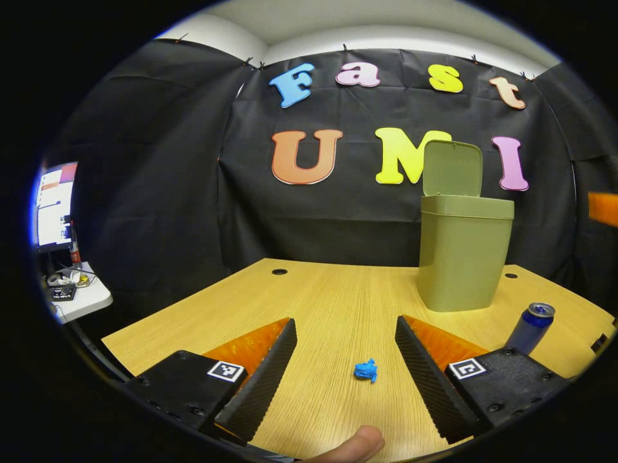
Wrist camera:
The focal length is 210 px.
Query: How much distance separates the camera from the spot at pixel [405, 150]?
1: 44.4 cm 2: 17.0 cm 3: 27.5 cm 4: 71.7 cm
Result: 4: 71.7 cm
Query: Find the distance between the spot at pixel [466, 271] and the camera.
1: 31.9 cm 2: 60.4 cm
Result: 1: 31.9 cm
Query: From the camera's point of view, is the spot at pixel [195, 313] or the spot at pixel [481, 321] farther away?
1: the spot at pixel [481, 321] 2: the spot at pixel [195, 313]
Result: 2: the spot at pixel [195, 313]
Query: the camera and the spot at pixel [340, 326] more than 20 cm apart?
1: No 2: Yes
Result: 2: Yes
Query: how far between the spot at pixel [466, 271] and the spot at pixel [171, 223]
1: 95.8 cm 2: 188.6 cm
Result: 1: 95.8 cm
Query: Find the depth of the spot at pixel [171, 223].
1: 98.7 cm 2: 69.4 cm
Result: 2: 69.4 cm
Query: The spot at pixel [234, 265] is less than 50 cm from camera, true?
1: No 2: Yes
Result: 1: No
